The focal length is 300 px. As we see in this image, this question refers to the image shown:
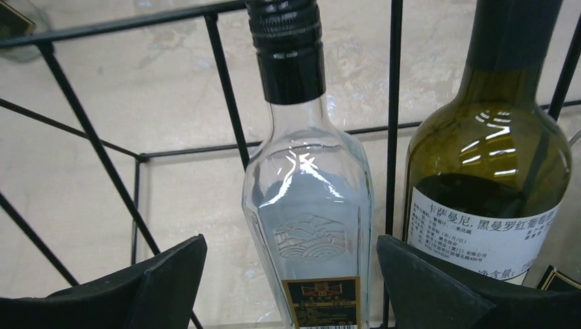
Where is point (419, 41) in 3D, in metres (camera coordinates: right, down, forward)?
(0.143, -0.146, 0.341)

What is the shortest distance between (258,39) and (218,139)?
239mm

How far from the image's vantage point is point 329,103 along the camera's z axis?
1.111 feet

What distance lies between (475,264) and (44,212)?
44.3cm

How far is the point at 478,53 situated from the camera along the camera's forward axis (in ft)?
0.405

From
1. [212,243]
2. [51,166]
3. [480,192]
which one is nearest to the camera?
[480,192]

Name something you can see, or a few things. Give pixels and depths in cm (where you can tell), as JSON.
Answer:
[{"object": "capped clear bottle", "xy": [312, 205]}, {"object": "green labelled bottle", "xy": [490, 171], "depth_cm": 13.4}]

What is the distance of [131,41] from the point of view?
38.8cm

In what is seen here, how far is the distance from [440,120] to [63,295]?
159mm

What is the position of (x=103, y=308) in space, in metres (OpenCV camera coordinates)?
(-0.044, 0.032, 0.067)

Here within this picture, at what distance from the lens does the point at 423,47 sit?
33.9cm

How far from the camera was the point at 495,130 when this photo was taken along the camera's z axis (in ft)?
0.439

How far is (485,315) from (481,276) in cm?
2.5

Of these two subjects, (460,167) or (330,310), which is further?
(330,310)

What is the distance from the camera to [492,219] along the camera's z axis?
5.37 inches

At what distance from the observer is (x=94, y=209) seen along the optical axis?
1.136ft

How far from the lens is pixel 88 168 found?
1.174 ft

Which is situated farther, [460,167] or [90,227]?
[90,227]
